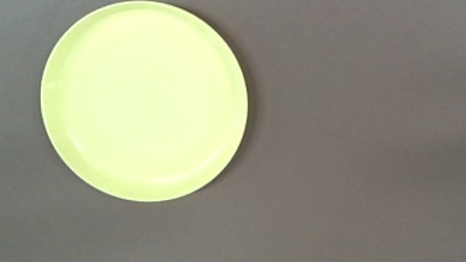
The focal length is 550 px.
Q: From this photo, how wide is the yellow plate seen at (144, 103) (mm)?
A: 186 mm.
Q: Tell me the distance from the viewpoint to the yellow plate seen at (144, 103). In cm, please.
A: 50.4 cm.
